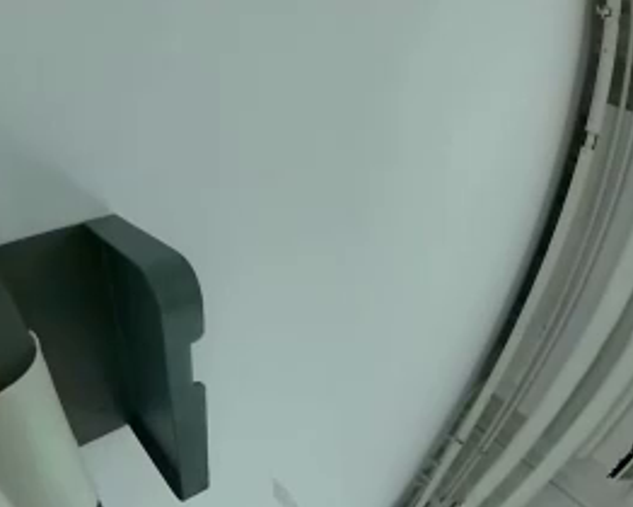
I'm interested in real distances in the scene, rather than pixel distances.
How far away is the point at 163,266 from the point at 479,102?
579 millimetres

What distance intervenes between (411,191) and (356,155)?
142mm

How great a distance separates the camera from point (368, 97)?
0.36 metres

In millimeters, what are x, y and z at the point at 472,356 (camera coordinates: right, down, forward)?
(610, 364, 1374)

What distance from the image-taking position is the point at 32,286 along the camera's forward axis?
16.6 cm

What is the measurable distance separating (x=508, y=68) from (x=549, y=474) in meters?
1.72

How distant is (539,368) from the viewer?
1543mm

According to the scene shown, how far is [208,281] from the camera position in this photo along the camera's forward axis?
0.914 feet

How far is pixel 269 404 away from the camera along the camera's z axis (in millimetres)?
410

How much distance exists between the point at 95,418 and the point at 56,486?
13.2 centimetres

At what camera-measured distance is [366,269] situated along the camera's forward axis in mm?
464

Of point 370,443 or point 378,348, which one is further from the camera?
point 370,443

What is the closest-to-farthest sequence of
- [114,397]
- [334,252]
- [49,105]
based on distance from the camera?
[49,105], [114,397], [334,252]

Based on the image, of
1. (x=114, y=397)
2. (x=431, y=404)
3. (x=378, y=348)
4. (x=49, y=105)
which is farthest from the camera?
(x=431, y=404)

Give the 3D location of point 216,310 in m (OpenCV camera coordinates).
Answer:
(-0.082, 0.046, 0.295)

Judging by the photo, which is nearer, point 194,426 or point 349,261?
point 194,426

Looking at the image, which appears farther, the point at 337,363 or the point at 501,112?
the point at 501,112

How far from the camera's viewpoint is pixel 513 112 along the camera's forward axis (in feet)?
2.35

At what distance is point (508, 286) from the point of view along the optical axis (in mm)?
1348

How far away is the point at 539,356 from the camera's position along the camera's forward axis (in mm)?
1540

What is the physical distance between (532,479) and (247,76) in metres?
2.04

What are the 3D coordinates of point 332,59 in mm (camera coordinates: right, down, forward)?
(17, -160, 306)

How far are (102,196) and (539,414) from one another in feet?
6.00
